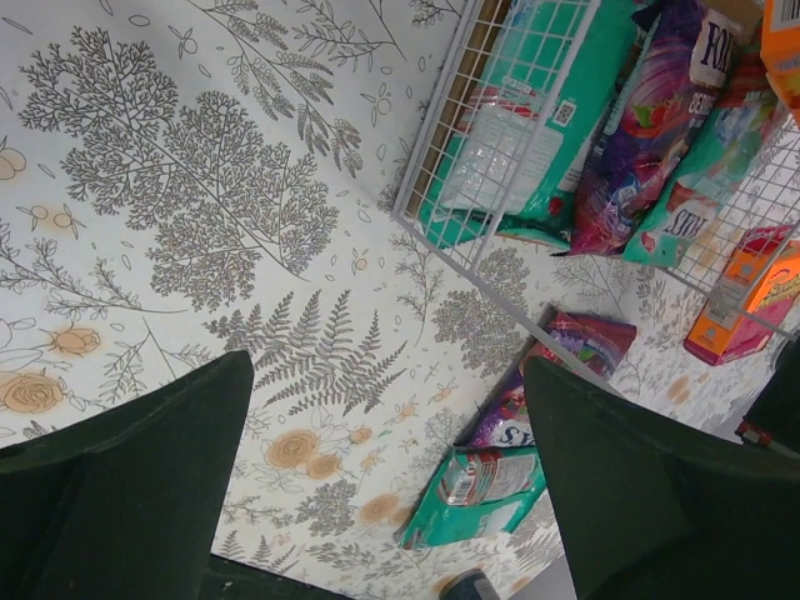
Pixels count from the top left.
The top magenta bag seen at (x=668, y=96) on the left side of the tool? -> No
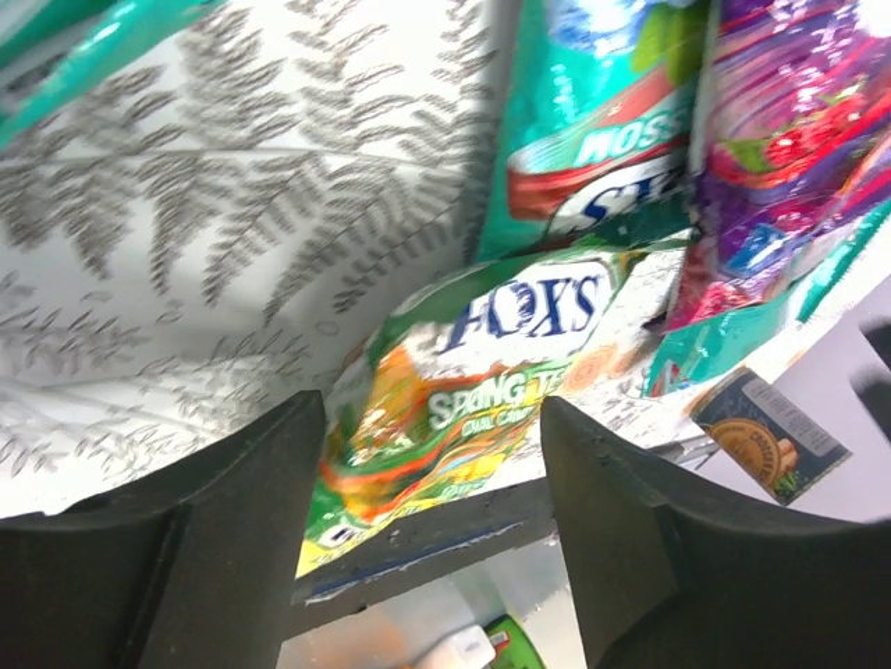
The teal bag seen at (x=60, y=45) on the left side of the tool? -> Yes
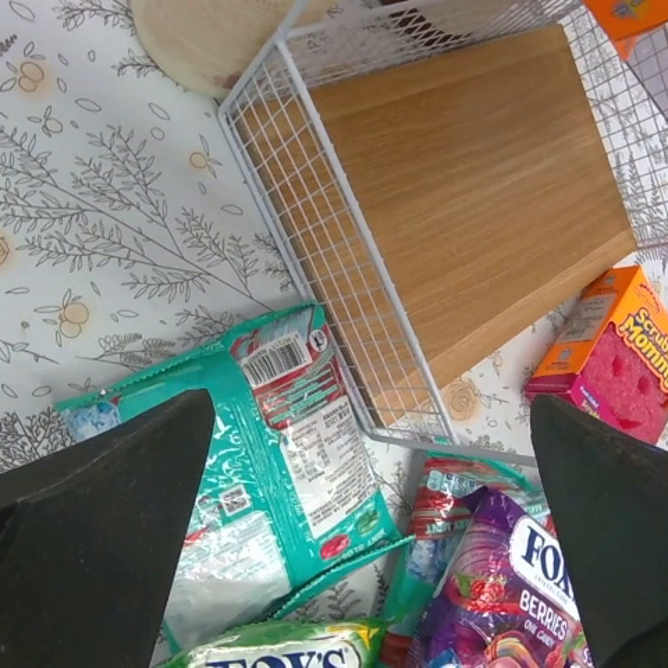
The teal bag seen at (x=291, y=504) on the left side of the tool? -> Yes
